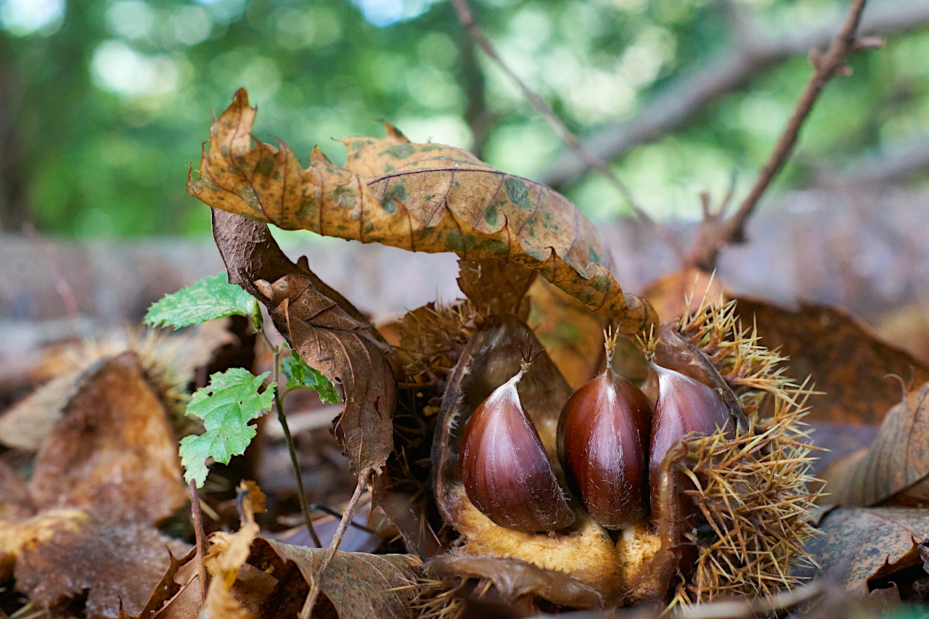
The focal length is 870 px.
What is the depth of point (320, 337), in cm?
15.6
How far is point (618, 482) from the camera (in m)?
0.153
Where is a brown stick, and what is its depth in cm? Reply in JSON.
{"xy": [198, 536], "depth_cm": 15.2}
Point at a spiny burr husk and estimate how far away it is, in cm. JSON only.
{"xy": [742, 459], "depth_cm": 15.1}
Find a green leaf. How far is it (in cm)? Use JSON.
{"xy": [224, 419], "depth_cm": 16.2}
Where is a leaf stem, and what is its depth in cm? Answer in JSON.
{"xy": [291, 440], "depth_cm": 17.2}
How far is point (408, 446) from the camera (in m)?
0.173
